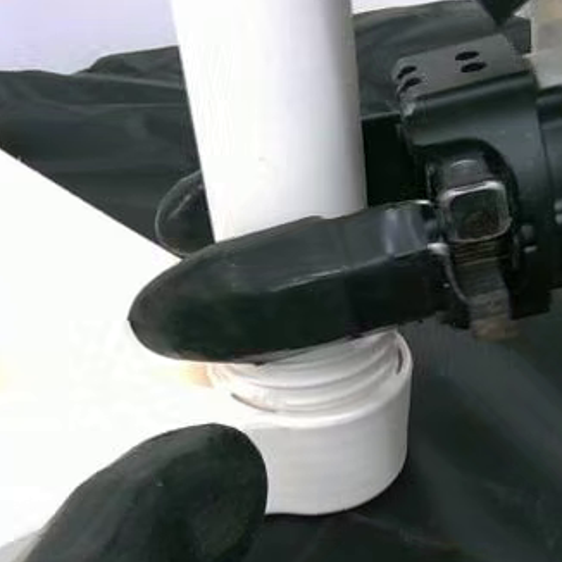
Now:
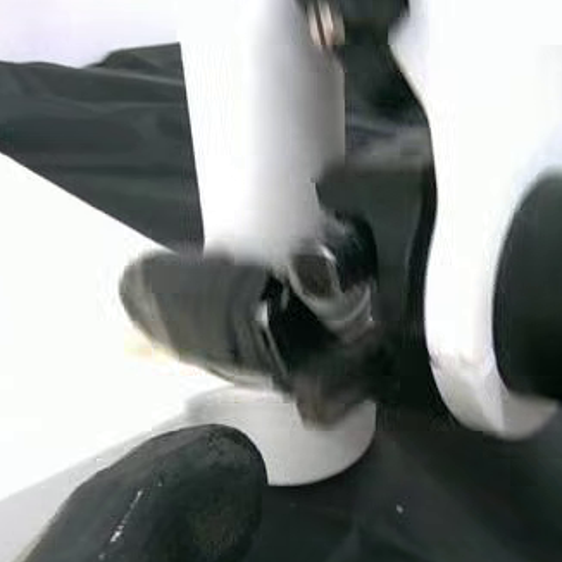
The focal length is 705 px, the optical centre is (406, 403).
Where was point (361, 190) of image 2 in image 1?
moved
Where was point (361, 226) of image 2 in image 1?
moved
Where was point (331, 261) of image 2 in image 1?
moved
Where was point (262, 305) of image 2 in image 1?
moved
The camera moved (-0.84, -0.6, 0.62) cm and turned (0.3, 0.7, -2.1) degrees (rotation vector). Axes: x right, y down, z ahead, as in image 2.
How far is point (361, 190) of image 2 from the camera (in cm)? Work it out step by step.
In image 1: it moved, so can't triangulate
Depth ≈ 12.7 cm
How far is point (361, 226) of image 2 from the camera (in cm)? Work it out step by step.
In image 1: it moved, so can't triangulate
Depth ≈ 12.6 cm
